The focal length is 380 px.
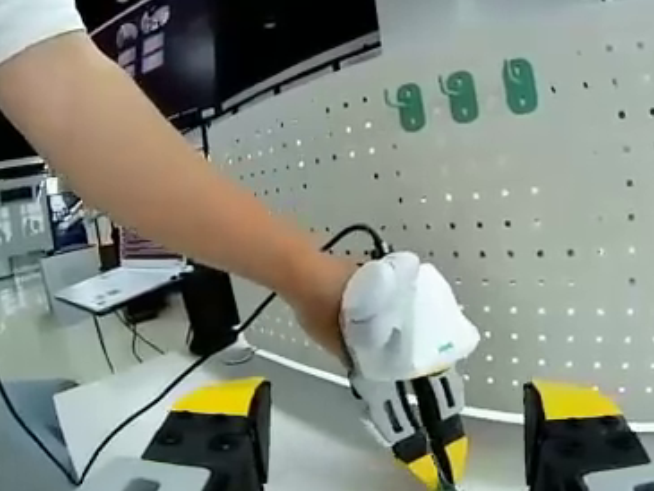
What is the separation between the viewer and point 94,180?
20.3 centimetres

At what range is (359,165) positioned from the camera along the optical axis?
37.7cm

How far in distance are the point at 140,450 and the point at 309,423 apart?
20.7 centimetres

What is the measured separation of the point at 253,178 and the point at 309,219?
0.117 metres

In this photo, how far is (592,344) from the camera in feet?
0.831

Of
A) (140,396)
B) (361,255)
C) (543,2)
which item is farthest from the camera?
(543,2)

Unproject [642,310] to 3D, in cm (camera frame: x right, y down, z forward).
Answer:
(24.1, 6.0, 21.8)

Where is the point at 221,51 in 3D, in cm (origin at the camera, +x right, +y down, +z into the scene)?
(-22.8, -38.2, 67.6)

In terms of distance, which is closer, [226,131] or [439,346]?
[439,346]

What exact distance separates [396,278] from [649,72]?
23.5 centimetres

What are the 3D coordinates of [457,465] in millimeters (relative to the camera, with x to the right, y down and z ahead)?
(96, 180, 256)

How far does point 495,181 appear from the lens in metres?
0.284

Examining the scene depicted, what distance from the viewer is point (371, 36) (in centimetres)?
332.2

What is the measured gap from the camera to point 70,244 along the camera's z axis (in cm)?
385.2

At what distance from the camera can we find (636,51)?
0.579 ft

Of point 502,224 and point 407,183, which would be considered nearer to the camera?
point 502,224

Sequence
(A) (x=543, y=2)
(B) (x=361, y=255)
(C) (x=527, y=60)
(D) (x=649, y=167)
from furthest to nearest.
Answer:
(A) (x=543, y=2) → (B) (x=361, y=255) → (C) (x=527, y=60) → (D) (x=649, y=167)

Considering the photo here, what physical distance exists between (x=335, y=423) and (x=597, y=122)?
388 millimetres

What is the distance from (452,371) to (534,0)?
9.566 ft

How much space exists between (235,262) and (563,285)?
25.1cm

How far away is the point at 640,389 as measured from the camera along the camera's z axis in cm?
22.6

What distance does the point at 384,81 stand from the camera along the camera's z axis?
0.332 meters

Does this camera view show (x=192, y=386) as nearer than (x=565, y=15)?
No
